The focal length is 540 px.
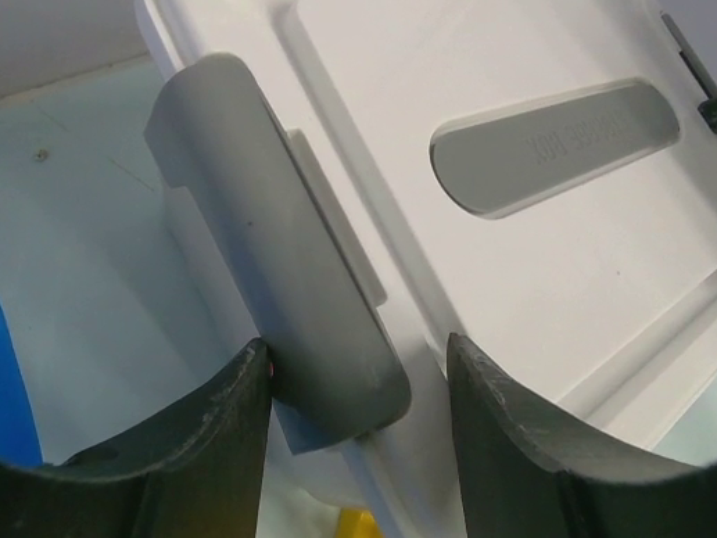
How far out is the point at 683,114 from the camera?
265 millimetres

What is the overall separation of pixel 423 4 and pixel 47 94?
197 millimetres

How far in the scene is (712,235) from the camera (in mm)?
234

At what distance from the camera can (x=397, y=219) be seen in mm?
153

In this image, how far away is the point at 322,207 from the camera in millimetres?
139

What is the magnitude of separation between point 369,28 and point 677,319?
156mm

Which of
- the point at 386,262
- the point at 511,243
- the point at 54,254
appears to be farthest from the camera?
the point at 54,254

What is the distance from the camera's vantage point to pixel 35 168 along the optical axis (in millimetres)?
258

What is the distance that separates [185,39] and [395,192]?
0.233 ft

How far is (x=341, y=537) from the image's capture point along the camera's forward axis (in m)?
0.259

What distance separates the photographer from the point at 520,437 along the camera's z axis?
33 millimetres

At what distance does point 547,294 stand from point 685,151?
5.57 inches

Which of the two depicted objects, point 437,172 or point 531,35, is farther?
point 531,35

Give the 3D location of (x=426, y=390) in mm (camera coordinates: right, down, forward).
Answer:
(12, 21, 95)

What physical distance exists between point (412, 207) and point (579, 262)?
2.64 inches

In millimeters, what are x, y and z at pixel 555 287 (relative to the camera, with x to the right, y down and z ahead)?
(63, 6, 173)

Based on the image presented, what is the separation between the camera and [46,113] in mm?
269

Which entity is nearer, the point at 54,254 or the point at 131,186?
the point at 54,254

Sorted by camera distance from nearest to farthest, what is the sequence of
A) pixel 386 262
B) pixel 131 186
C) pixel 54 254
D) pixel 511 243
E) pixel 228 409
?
pixel 228 409
pixel 386 262
pixel 511 243
pixel 54 254
pixel 131 186

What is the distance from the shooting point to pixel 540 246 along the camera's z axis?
17.6cm

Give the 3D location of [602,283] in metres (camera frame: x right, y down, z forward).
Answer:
(0.084, 0.005, 0.185)

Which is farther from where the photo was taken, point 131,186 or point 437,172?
point 131,186

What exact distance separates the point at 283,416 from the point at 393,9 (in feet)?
0.509
